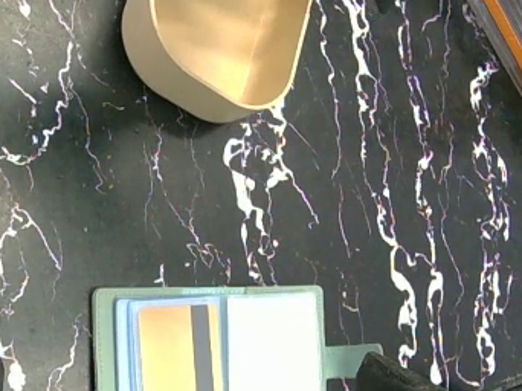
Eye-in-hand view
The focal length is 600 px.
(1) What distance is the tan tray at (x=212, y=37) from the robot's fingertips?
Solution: Close to 28.7 centimetres.
